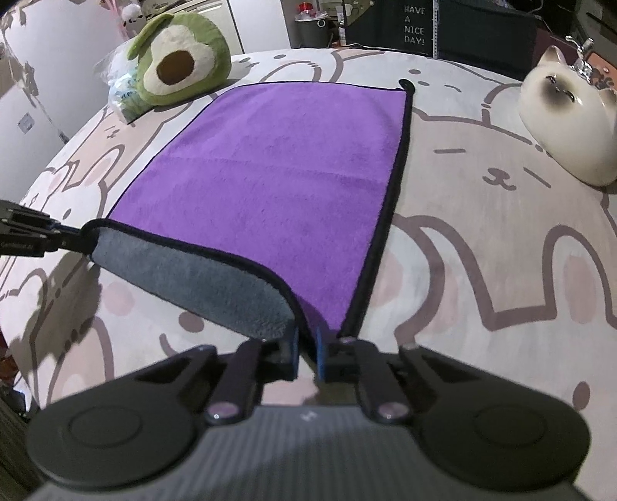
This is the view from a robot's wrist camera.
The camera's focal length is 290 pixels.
Can you tell how much farther the camera is from pixel (465,154) than from pixel (511,275) (cm)? Roughly is fine. Write numbers in words.
Seven centimetres.
Depth estimate for pixel (218,212), please. [cm] Roughly is fine. Write numbers in words.
Twenty-four centimetres.
What distance separates pixel (186,329) from the camera (cm)? Roughly is fine. Write numbers in words.
Nineteen centimetres.
Camera-wise, pixel (344,293) or pixel (427,430), which is closer?
Pixel (427,430).
From the camera's point of view, is pixel (215,106) more than 80 centimetres away?
Nope.
